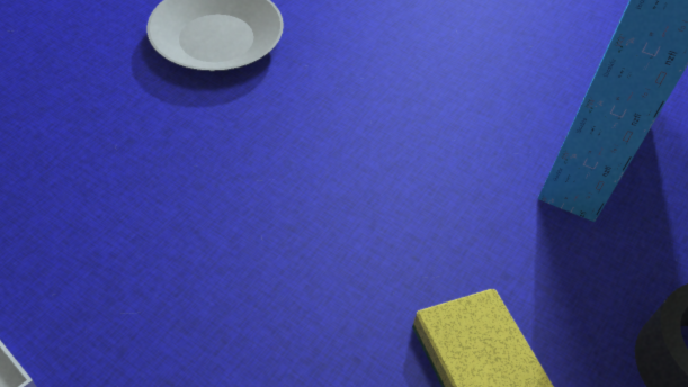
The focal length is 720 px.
From the camera, how far is the sponge at (487, 367)?
Maybe 54 cm.
hey which is further back, pixel (626, 138) or the plate at (215, 26)
It's the plate at (215, 26).
Next, the distance between pixel (321, 231) and pixel (26, 41).
About 41 cm apart.
Along the viewing direction, how far away is pixel (26, 41)?
Approximately 78 cm.
